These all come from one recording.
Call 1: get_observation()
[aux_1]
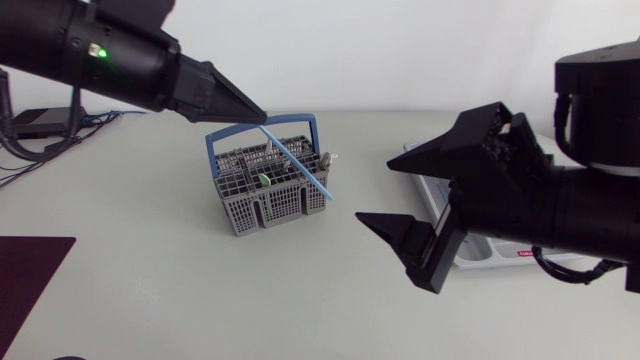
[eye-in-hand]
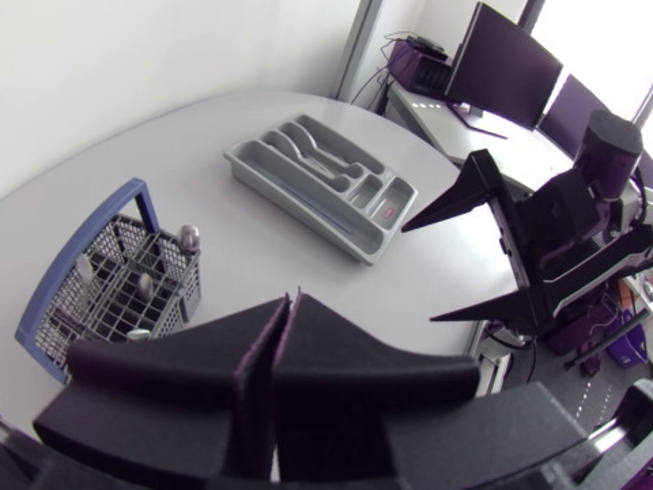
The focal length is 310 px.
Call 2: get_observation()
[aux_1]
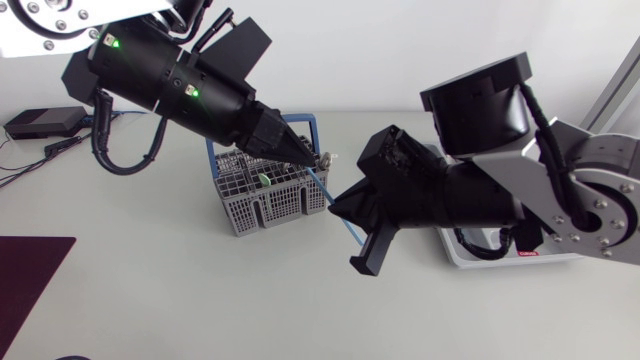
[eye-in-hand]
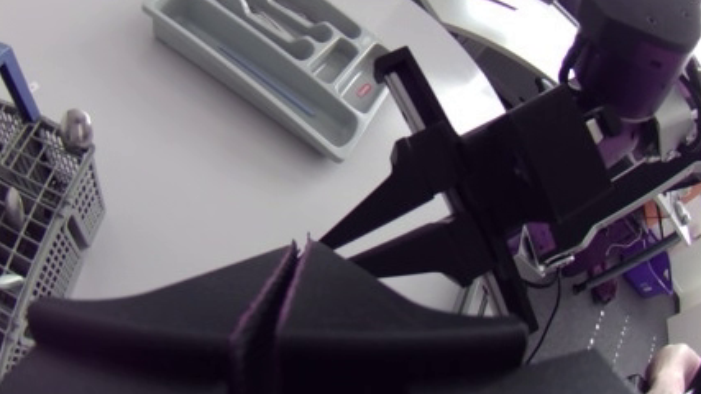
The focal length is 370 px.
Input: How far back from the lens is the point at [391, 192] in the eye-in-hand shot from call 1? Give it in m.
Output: Maybe 0.716 m.
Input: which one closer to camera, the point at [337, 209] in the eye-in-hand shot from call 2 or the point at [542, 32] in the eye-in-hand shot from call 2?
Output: The point at [337, 209] in the eye-in-hand shot from call 2.
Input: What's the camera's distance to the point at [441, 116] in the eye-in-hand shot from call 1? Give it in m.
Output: About 1.204 m.
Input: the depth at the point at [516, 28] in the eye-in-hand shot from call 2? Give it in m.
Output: Its depth is about 1.173 m.
